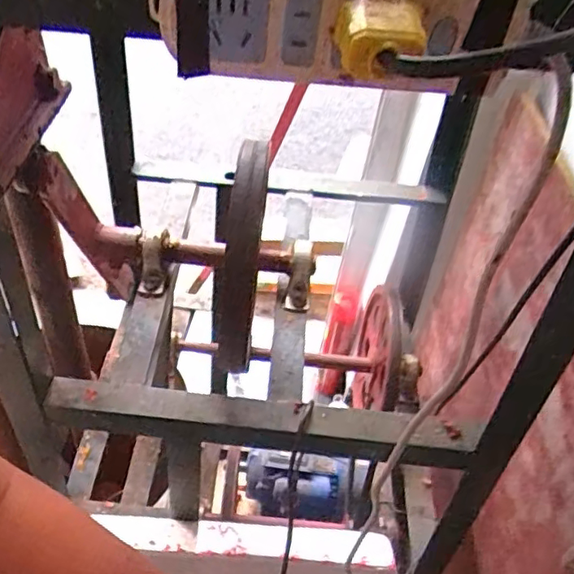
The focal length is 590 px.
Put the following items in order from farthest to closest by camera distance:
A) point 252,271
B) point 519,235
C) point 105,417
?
point 519,235
point 252,271
point 105,417

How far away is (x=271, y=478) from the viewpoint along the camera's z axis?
119.5cm

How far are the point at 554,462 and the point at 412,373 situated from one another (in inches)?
11.28

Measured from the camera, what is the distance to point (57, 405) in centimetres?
58.3

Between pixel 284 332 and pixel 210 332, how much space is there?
0.41 meters

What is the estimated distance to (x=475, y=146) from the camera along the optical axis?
3.615 feet

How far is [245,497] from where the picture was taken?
1.28 m

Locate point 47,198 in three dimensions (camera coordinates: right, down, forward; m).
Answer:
(-0.235, -0.086, 0.568)

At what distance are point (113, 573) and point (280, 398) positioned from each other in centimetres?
36.2

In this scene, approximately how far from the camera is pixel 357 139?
2571mm

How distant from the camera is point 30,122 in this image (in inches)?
21.52

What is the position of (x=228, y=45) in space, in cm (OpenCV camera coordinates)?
(-3.0, -12.0, 30.8)

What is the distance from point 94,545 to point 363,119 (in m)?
2.59

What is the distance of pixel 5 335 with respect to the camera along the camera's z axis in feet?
1.64

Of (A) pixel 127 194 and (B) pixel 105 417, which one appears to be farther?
(A) pixel 127 194

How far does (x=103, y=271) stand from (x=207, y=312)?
1.210ft

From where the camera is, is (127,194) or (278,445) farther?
(127,194)

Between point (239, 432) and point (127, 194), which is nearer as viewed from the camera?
point (239, 432)

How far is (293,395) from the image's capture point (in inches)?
24.84

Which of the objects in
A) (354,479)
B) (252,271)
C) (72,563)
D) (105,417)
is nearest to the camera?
(72,563)

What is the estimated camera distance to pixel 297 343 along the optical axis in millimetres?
678

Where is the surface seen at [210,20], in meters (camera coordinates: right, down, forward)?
(-0.038, -0.127, 0.298)

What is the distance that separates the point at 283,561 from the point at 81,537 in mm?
478
